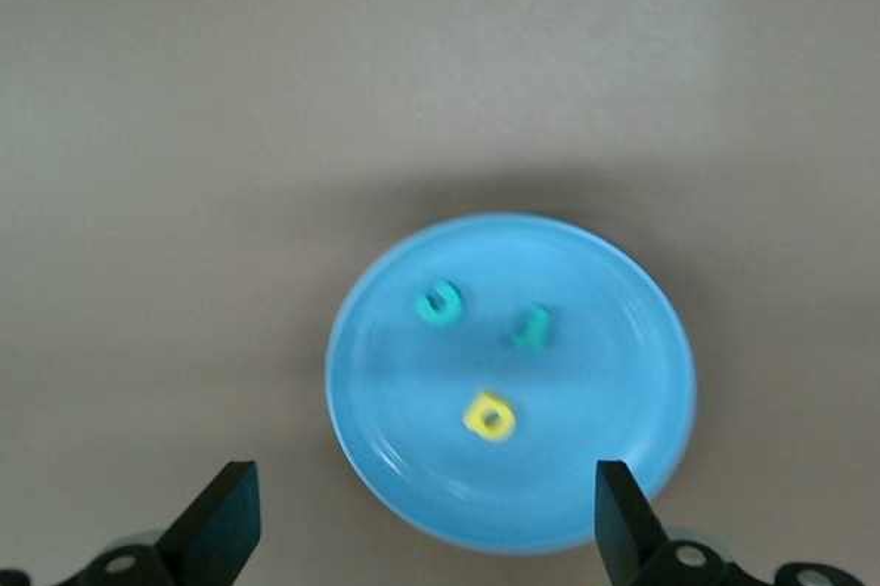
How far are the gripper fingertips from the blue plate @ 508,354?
I'd put it at 16.4 cm.
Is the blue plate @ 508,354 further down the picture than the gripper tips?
No.
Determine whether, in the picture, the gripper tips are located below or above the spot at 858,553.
In the picture, the gripper tips are above the spot at 858,553.
